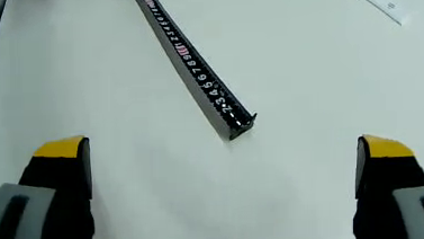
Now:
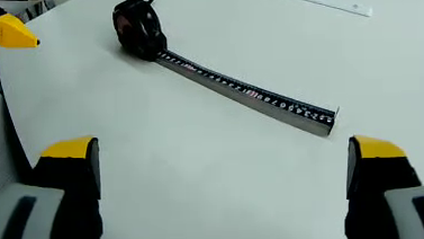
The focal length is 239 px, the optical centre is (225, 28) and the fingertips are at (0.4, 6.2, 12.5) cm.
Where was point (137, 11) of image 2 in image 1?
out of view
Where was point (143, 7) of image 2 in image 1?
out of view
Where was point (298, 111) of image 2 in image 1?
[213, 92]
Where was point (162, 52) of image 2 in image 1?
out of view
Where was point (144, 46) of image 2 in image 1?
out of view
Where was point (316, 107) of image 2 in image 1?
[235, 99]
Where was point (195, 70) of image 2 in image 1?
[152, 7]
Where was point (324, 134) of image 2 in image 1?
[225, 137]
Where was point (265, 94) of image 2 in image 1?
[195, 56]
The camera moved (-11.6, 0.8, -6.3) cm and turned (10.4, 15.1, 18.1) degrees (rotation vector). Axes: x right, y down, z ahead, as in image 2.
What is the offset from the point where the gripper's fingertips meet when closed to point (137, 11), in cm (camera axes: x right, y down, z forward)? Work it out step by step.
Same point in image 1: out of view, so can't triangulate
Depth: about 32.6 cm
Right of the camera: about -12.6 cm
Down from the camera: about -2.4 cm
Offset = (right, down, depth) - fingertips = (-12.6, -2.4, 32.6) - (0.4, 6.2, 12.5) = (-13.0, -8.6, 20.1) cm
Would the fingertips close on that exact spot? no
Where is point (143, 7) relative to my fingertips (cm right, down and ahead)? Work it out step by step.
Same point in image 1: out of view, so can't triangulate
Depth: about 33.5 cm
Right of the camera: about -12.1 cm
Down from the camera: about -3.1 cm
Offset = (right, down, depth) - fingertips = (-12.1, -3.1, 33.5) - (0.4, 6.2, 12.5) = (-12.5, -9.3, 21.0) cm
Would the fingertips close on that exact spot? no
